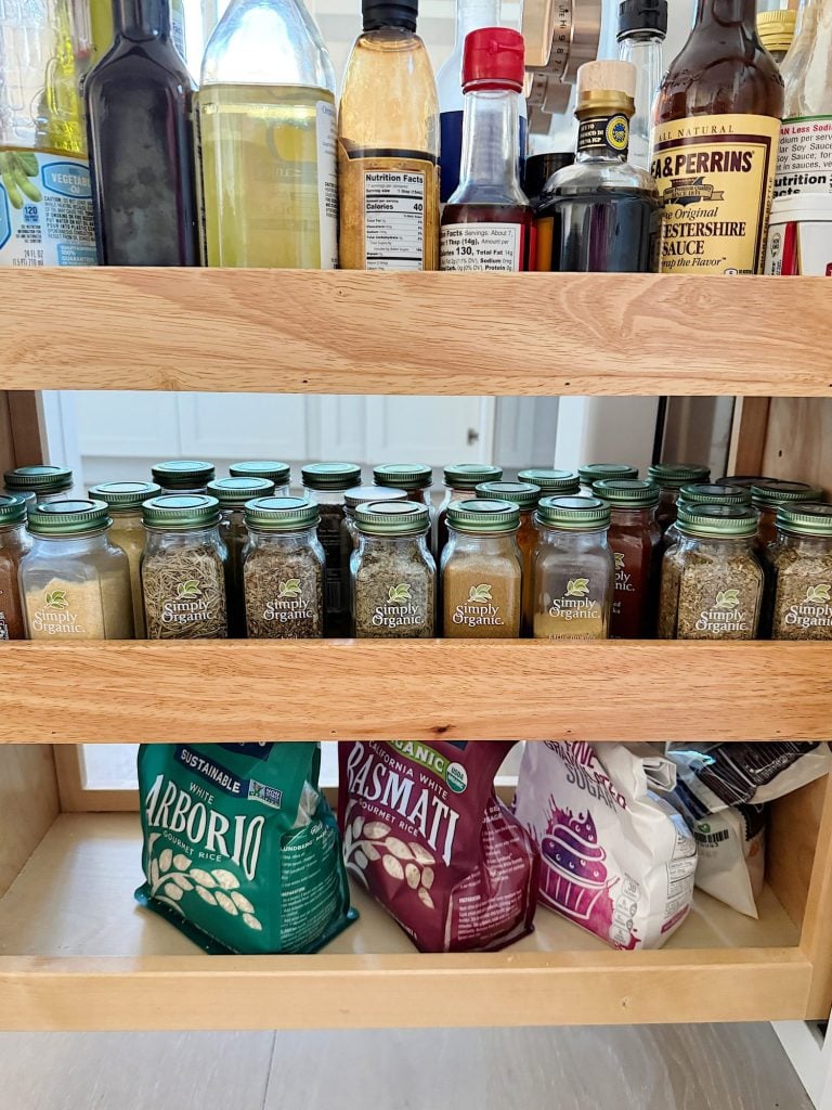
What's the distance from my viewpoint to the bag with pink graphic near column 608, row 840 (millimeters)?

around 737 millimeters

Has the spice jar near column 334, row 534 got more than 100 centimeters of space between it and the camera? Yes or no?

no

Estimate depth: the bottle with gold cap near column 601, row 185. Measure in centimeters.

around 60.8 centimeters

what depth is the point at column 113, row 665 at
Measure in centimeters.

around 62.1 centimeters

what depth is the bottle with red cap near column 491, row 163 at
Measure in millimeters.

around 626 millimeters

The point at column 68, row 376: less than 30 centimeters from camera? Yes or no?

no

